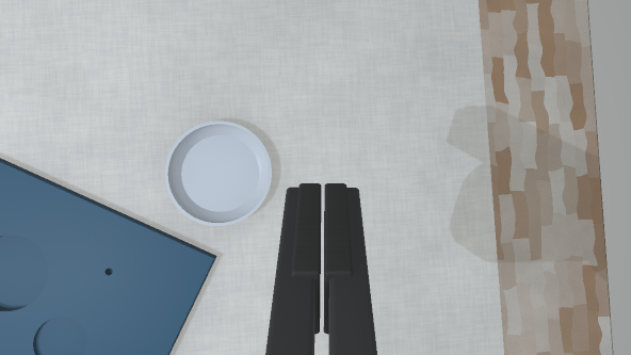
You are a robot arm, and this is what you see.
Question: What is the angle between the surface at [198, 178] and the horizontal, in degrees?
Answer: 0°

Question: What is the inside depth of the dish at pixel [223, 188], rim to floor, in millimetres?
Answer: 7 millimetres

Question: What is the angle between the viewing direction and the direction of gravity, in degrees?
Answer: 2°

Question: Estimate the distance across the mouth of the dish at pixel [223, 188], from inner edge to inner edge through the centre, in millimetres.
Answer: 60 millimetres

